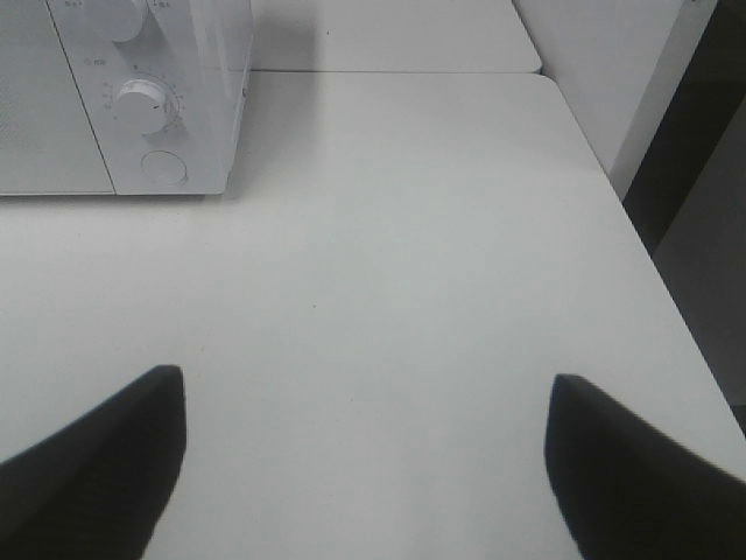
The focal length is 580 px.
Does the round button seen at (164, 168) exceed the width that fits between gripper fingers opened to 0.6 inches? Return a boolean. True
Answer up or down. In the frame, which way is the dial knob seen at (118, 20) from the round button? Up
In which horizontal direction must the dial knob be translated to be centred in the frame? Right
